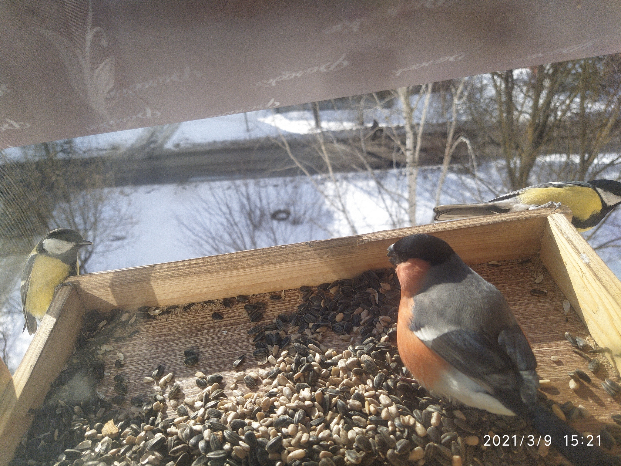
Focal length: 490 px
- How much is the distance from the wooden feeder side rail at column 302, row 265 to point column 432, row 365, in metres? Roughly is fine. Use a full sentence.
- The wooden feeder side rail at column 302, row 265 and point column 432, row 365 sit about 0.11 m from each other.
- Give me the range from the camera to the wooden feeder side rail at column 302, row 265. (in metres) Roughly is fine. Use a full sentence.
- The wooden feeder side rail at column 302, row 265 has a depth from the camera of 0.32 m.
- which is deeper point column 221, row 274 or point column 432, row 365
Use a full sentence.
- Between point column 432, row 365 and point column 221, row 274, the one that lies farther from the camera is point column 221, row 274.
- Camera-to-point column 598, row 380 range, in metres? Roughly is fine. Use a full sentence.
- The z-distance from the camera to point column 598, row 380 is 0.25 m.
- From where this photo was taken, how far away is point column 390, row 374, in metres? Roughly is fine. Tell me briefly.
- Point column 390, row 374 sits 0.27 m from the camera.
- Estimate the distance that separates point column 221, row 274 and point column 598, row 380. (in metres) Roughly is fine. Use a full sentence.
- As the crow flies, point column 221, row 274 to point column 598, row 380 is 0.23 m.
